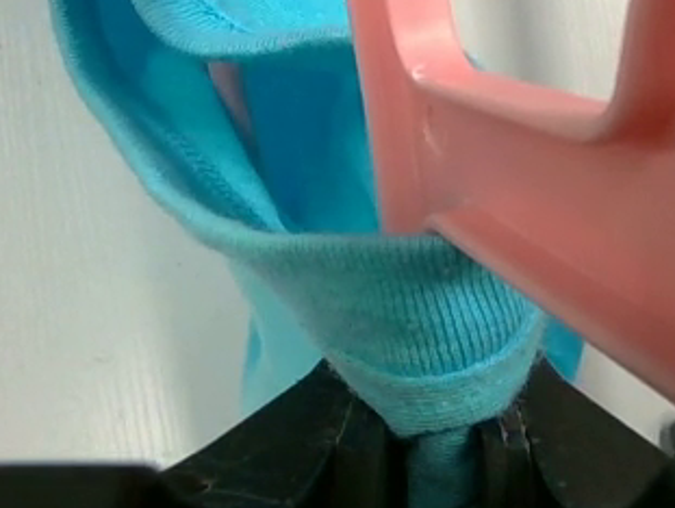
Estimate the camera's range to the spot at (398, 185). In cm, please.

That's 9.2 cm.

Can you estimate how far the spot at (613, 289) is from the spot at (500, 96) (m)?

My estimate is 0.020 m.

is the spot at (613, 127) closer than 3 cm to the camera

no

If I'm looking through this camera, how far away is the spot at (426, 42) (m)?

Maybe 0.085 m.

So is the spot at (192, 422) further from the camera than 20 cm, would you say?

yes

